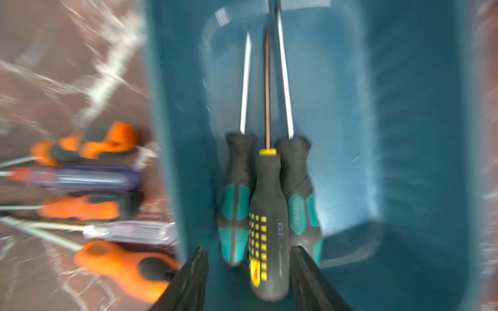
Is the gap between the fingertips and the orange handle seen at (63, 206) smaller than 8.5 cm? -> Nope
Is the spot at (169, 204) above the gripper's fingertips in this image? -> Yep
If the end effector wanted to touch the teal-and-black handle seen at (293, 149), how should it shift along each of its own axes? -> Right 3.4 cm, up 3.2 cm and forward 5.7 cm
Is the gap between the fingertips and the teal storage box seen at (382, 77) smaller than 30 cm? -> Yep
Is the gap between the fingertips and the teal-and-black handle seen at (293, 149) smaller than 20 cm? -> Yep
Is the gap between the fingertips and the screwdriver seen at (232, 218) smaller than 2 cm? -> Nope
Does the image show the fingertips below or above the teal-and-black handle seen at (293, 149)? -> Below
